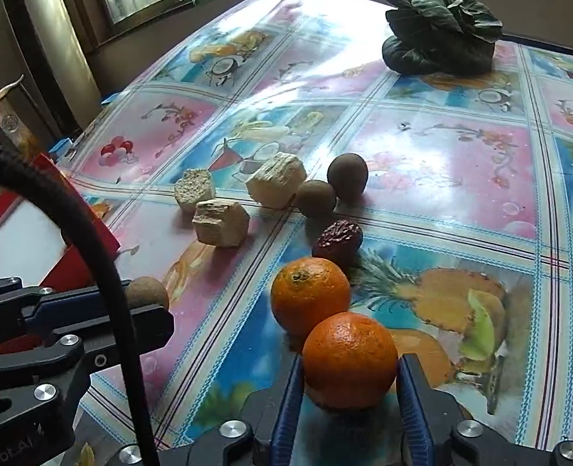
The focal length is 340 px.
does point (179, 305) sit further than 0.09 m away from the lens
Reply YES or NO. YES
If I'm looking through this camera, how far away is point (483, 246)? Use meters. about 0.151 m
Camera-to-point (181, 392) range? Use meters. about 0.140 m
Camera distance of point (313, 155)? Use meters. about 0.238 m
